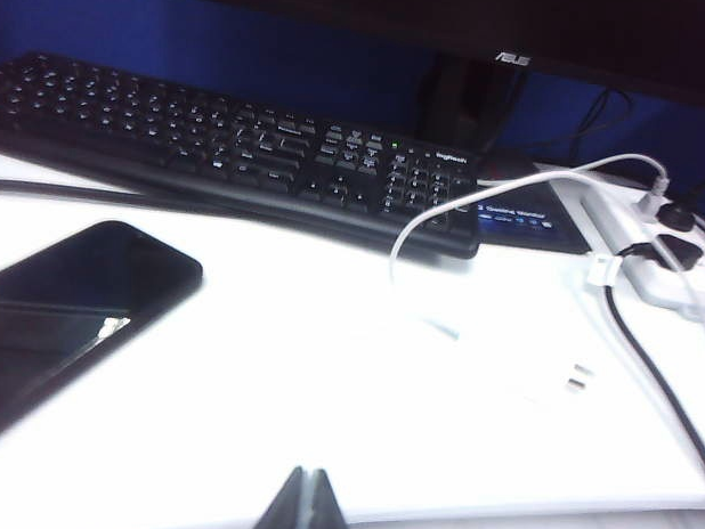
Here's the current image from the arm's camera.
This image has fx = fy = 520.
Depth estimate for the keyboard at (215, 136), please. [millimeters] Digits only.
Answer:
437
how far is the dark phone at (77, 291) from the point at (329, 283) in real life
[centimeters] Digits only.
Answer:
15.6
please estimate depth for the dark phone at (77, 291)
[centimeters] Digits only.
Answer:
29.3
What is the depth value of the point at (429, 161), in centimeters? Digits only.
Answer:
47.0
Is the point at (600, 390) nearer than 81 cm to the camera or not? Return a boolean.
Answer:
true
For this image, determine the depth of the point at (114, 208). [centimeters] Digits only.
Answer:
38.1
